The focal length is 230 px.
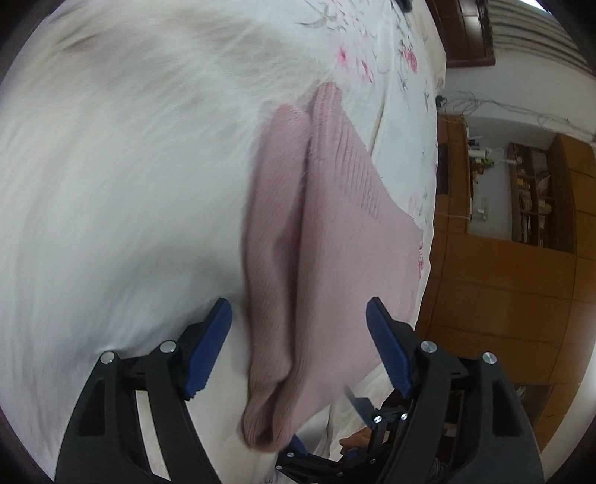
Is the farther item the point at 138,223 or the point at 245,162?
the point at 245,162

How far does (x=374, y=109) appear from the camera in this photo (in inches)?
9.19

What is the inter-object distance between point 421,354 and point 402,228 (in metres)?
0.320

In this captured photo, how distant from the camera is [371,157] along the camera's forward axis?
0.752 ft

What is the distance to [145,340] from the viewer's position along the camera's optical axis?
0.063 metres

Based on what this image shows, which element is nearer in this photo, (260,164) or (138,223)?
(138,223)

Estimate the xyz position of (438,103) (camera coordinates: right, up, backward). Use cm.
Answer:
(111.6, 113.8, -132.2)

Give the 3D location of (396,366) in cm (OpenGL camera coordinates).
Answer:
(3.7, -4.6, -7.3)

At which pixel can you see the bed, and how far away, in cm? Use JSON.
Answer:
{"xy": [111, 185], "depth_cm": 4.8}

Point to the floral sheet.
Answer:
(372, 48)

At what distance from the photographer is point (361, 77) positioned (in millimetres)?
193

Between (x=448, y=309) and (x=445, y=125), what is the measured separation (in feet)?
5.555

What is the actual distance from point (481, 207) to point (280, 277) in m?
2.696

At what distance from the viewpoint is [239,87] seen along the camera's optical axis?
0.081 meters

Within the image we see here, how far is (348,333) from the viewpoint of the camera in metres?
0.205

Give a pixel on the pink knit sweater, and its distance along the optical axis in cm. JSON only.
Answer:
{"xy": [328, 253], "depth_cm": 15.5}

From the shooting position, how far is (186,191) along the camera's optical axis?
72 millimetres

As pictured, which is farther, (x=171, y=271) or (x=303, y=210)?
(x=303, y=210)

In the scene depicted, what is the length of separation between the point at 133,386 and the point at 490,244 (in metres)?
2.049

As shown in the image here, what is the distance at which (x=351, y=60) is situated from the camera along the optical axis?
6.63 inches
